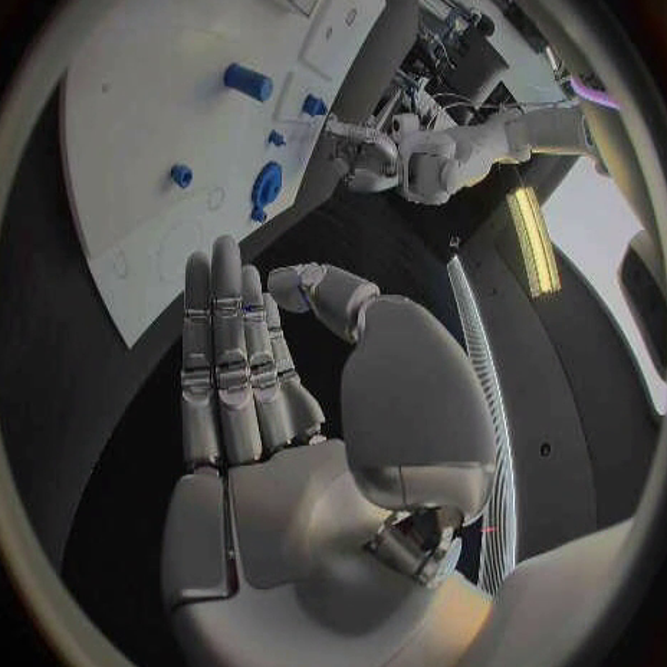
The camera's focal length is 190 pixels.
Question: how far behind the surface at [166, 232], depth-wise, is the surface at [177, 265]? Answer in mm. No need to be exact.
Answer: The surface at [177, 265] sits 40 mm further back.

Question: Please report the distance between the lens and the surface at [230, 137]. Answer in mm. No need to be exact.
Answer: 137 mm or so.

Question: Could you figure out which of the surface at [161, 223] and the surface at [184, 174] is farther away?
Answer: That's the surface at [161, 223].

Question: Give me the depth of the surface at [174, 180]. Answer in mm. No need to be exact.
Answer: Looks like 99 mm.

Question: From this vantage point, how far off is the surface at [255, 212]? Answer in mm. No need to be exact.
Answer: Somewhere near 262 mm.

